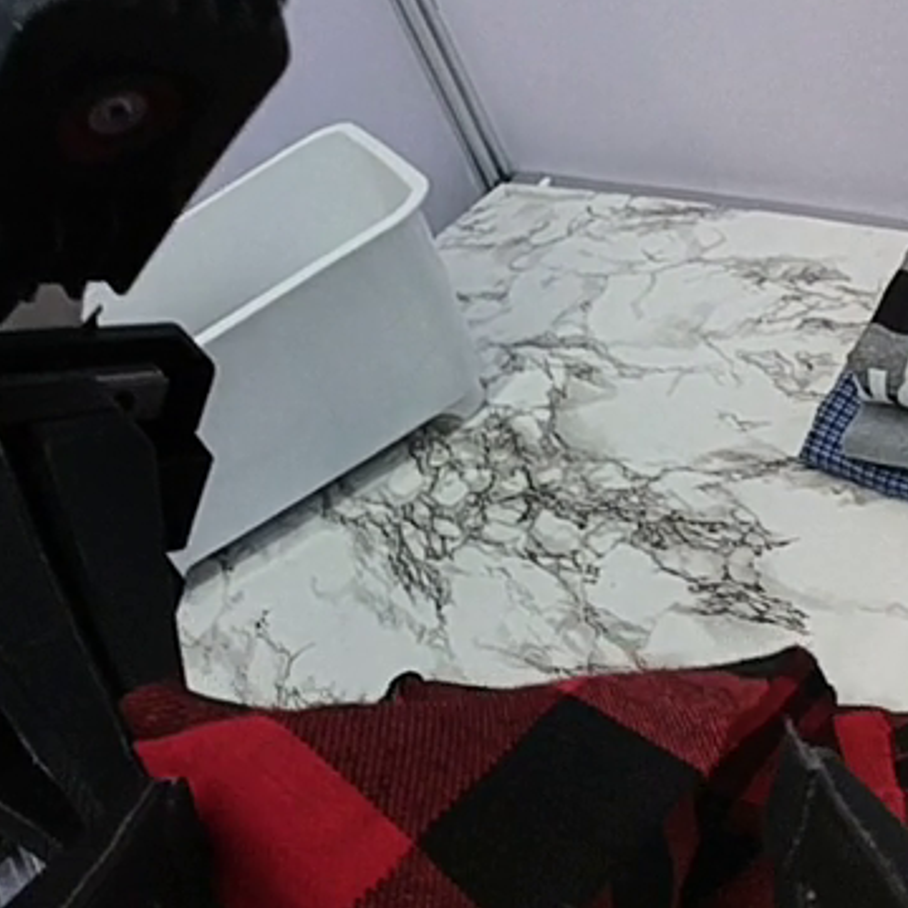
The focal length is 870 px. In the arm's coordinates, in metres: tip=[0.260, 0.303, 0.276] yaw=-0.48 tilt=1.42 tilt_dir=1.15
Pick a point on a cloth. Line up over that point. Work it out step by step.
Cloth: at (553, 841)
Where the gripper would land: (465, 826)
Gap right in the picture ≈ 0.009 m
Gap up in the picture ≈ -0.001 m
Picture right, in the arm's axes = (cos(yaw), sin(yaw)) = (cos(-0.48), sin(-0.48)) = (0.887, -0.462)
Picture up, in the arm's axes = (-sin(yaw), cos(yaw)) = (0.462, 0.887)
Move = gap right × picture right + gap up × picture up = 0.009 × (0.887, -0.462) + (-0.001) × (0.462, 0.887) = (0.008, -0.005) m
New position = tip + move = (0.260, 0.303) + (0.008, -0.005) = (0.268, 0.298) m
Length of the move = √(0.008² + (-0.005)²) = 0.009 m
Lined up already (within 0.02 m)? 0.009 < 0.02, so yes
